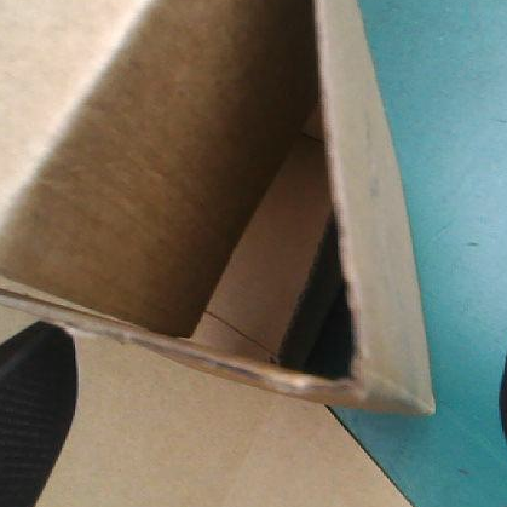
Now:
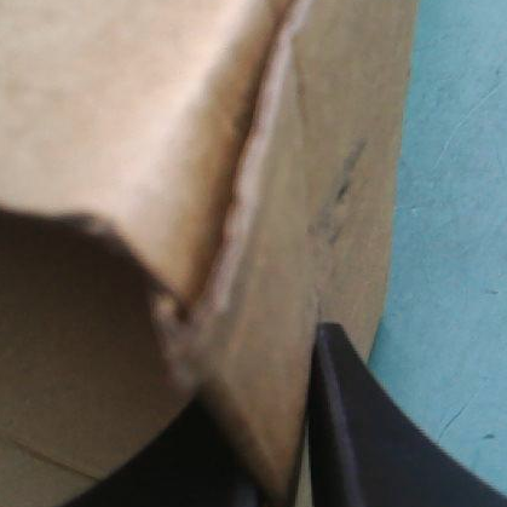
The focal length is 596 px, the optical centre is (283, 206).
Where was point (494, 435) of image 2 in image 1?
[477, 243]
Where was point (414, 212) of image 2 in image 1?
[441, 40]
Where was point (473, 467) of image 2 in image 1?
[453, 268]
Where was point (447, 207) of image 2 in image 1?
[474, 35]
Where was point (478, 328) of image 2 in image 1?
[481, 154]
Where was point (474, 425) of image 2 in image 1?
[461, 235]
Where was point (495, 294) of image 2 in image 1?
[504, 123]
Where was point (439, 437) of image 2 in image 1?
[429, 243]
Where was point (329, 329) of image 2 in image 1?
on the gripper
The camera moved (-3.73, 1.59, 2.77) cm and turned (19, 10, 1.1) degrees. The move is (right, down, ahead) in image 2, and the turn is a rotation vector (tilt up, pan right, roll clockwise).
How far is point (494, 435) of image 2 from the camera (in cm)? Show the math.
In image 1: (477, 243)
Lens distortion: small
Corrected for the turn = (477, 243) rotated by (-19, -10, -1.1) degrees = (379, 445)
Disparity in x = 379 - 494 = -115 px
Pixels from centre = 379 - 283 = 96 px
Depth = (focal length * move right - pixels from centre * move ahead) / disparity = (596 * (-3.73) - 96 * 2.77) / (-115) = (-2223.08 - 265.92) / (-115) = -2489 / (-115) = 21.6 cm
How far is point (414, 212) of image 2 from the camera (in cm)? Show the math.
In image 1: (441, 40)
Lens distortion: small
Corrected for the turn = (441, 40) rotated by (-19, -10, -1.1) degrees = (328, 242)
Disparity in x = 328 - 414 = -86 px
Pixels from centre = 328 - 283 = 45 px
Depth = (focal length * move right - pixels from centre * move ahead) / disparity = (596 * (-3.73) - 45 * 2.77) / (-86) = (-2223.08 - 124.65) / (-86) = -2347.73 / (-86) = 27.3 cm
